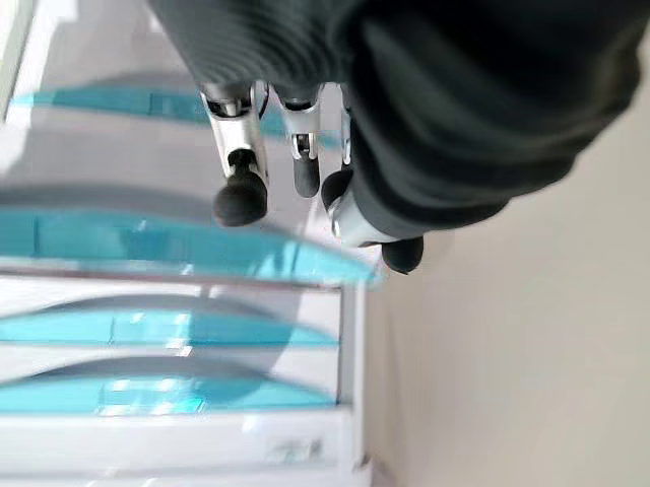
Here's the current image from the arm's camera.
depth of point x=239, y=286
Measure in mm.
About 393 mm.
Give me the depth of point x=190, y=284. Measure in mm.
About 382 mm.
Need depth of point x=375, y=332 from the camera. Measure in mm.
About 426 mm.
